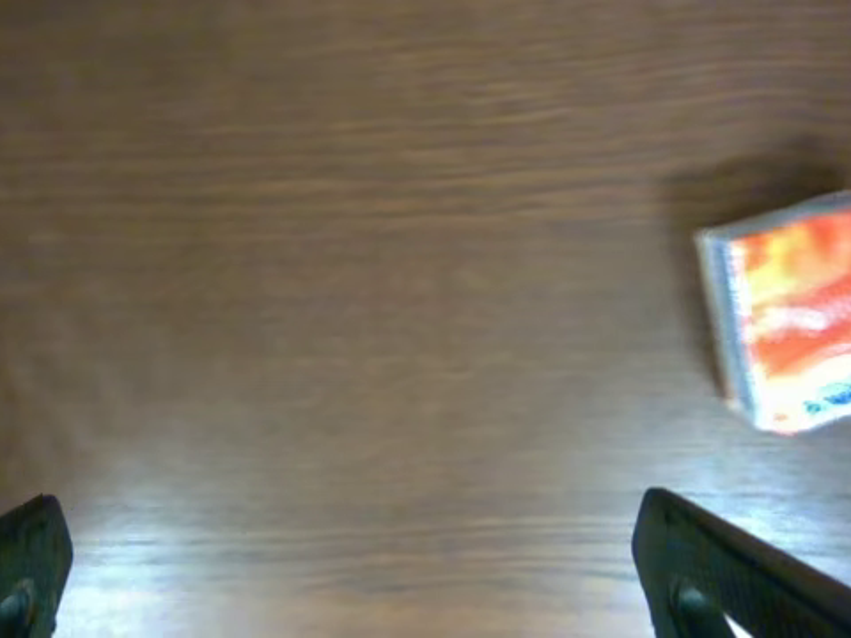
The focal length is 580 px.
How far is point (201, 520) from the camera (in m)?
0.278
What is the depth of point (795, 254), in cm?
19.0
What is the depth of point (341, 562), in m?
0.274
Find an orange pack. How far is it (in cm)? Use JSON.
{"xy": [805, 266], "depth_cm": 19.0}
